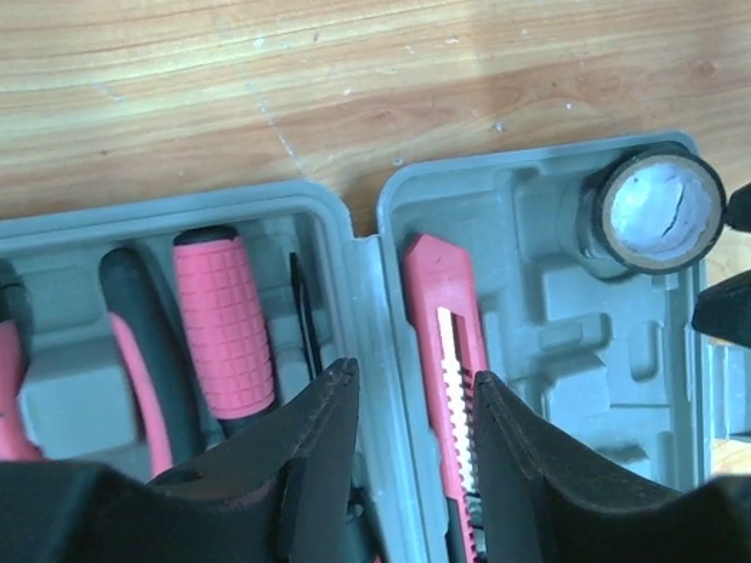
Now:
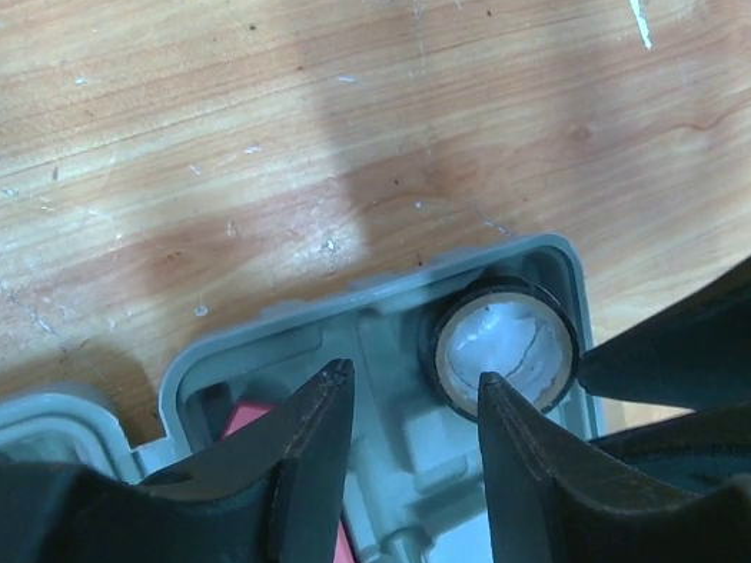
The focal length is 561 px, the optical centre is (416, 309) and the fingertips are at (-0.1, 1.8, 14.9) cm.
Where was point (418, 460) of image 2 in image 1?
[549, 313]
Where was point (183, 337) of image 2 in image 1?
[388, 174]
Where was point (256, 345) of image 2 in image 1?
[449, 177]
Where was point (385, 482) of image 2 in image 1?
[515, 332]
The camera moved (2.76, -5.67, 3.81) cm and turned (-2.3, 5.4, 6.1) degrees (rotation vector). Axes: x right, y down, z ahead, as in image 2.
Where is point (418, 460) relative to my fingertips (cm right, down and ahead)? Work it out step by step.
Same point in image 1: (549, 313)
Lens distortion: small
Without the rotation = (549, 313) rotated by (2.3, -5.4, -6.1) degrees = (493, 279)
Parallax in y = 279 - 460 = -181 px
Pixels from centre = 279 - 309 = -30 px
Depth = (focal length * move down - pixels from centre * move ahead) / parallax = (561 * (-5.67) - (-30) * 3.81) / (-181) = (-3180.87 - (-114.3)) / (-181) = -3066.57 / (-181) = 16.9 cm
Right of the camera = (x - centre x) * depth / focal length = (418 - 416) * 16.9 / 561 = 0.1 cm
Down from the camera = (y - centre y) * depth / focal length = (460 - 309) * 16.9 / 561 = 4.5 cm
Offset = (right, down, depth) - fingertips = (0.1, 4.5, 16.9) - (-0.1, 1.8, 14.9) = (0.2, 2.7, 2.0) cm
If I closed now, would that point be between the fingertips? no
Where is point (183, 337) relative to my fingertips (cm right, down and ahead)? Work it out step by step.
Same point in image 1: (388, 174)
Lens distortion: small
Without the rotation = (388, 174) rotated by (2.3, -5.4, -6.1) degrees = (318, 155)
Parallax in y = 155 - 337 = -182 px
Pixels from centre = 155 - 309 = -154 px
Depth = (focal length * move down - pixels from centre * move ahead) / parallax = (561 * (-5.67) - (-154) * 3.81) / (-182) = (-3180.87 - (-586.74)) / (-182) = -2594.13 / (-182) = 14.3 cm
Right of the camera = (x - centre x) * depth / focal length = (183 - 416) * 14.3 / 561 = -5.9 cm
Down from the camera = (y - centre y) * depth / focal length = (337 - 309) * 14.3 / 561 = 0.7 cm
Offset = (right, down, depth) - fingertips = (-5.9, 0.7, 14.3) - (-0.1, 1.8, 14.9) = (-5.8, -1.1, -0.6) cm
If I closed now, would that point be between the fingertips? no
